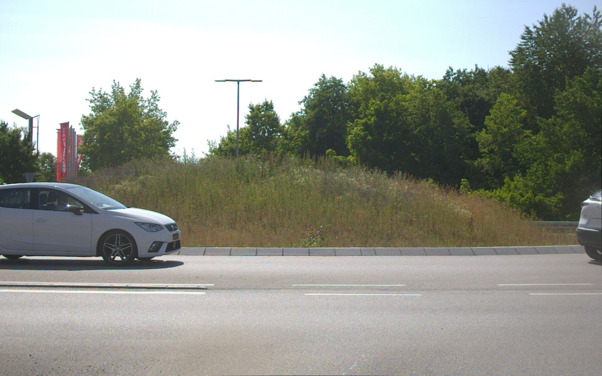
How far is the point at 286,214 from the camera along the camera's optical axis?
1103 inches

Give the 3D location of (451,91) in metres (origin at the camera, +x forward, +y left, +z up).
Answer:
(75.71, -10.77, 6.52)

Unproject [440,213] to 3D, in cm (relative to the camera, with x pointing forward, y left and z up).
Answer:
(2773, -367, -76)

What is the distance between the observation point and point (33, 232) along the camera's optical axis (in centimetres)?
1850

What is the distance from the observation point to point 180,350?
904 cm

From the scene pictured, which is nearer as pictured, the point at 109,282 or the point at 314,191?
the point at 109,282

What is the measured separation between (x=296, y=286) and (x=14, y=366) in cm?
673

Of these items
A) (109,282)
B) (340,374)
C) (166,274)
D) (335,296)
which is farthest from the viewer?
(166,274)

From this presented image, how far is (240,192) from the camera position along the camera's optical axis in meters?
30.2

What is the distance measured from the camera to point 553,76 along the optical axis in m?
74.4

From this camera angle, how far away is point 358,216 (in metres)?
27.6

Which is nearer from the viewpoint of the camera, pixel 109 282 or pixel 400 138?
pixel 109 282

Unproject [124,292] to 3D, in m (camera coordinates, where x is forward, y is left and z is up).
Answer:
(13.66, 2.22, -1.37)

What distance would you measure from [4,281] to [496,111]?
204ft

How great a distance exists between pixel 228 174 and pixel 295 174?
2586 millimetres

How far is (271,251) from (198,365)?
1284cm

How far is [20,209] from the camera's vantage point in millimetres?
18646

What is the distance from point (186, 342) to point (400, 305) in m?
3.87

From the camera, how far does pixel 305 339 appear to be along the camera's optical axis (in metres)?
9.73

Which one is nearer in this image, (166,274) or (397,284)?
(397,284)

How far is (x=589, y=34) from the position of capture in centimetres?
7612

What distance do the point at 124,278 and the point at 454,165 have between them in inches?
2351

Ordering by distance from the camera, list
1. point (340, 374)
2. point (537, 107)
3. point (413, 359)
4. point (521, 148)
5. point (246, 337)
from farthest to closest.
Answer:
point (537, 107) → point (521, 148) → point (246, 337) → point (413, 359) → point (340, 374)
